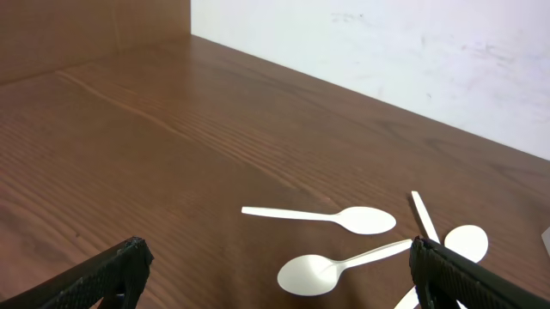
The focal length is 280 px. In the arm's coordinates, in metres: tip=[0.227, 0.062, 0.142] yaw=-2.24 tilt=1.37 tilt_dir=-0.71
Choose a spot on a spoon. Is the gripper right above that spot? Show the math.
Spoon: pixel (314, 274)
Spot straight below the gripper: below the image
Gap right in the image ≈ 0.062 m
Gap up in the image ≈ 0.077 m
Image right, in the arm's axes = (cos(yaw), sin(yaw)) = (cos(-2.24), sin(-2.24)) = (-0.620, -0.784)
Image up, in the arm's axes = (-sin(yaw), cos(yaw)) = (0.784, -0.620)
Move = gap right × image right + gap up × image up = 0.062 × (-0.620, -0.784) + 0.077 × (0.784, -0.620) = (0.022, -0.096) m
Target = tip + move = (0.227, 0.062) + (0.022, -0.096) = (0.249, -0.034) m
Length of the move = √(0.022² + (-0.096)²) = 0.098 m
Lined up (within 0.02 m)? 0.098 ≥ 0.02, so no
